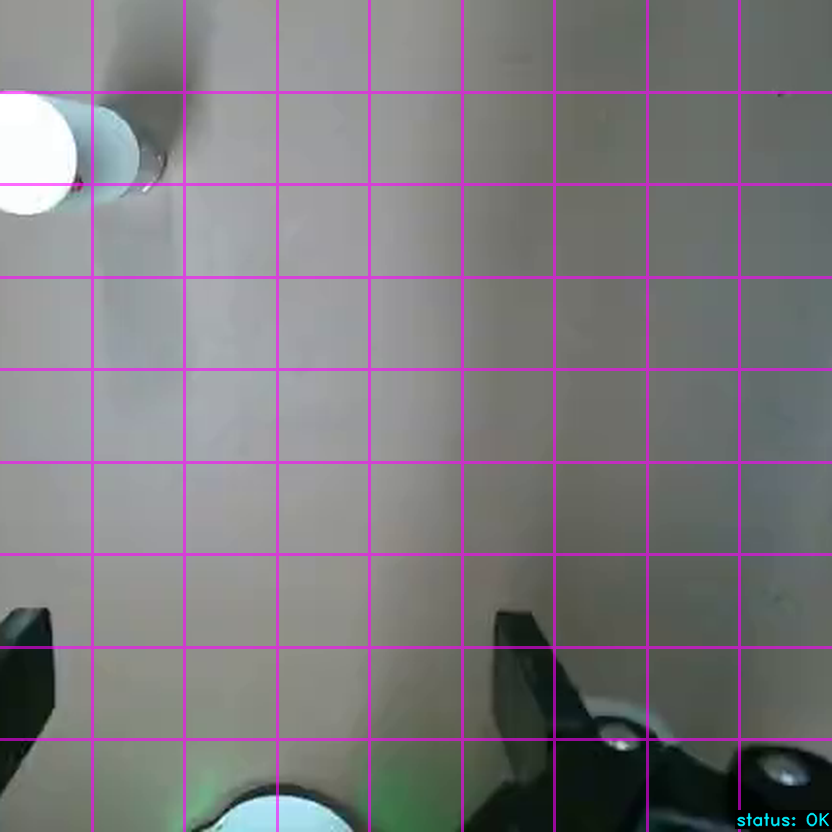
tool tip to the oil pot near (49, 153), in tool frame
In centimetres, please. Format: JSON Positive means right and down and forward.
{"right_cm": -13.0, "down_cm": -13.4, "forward_cm": 23.2}
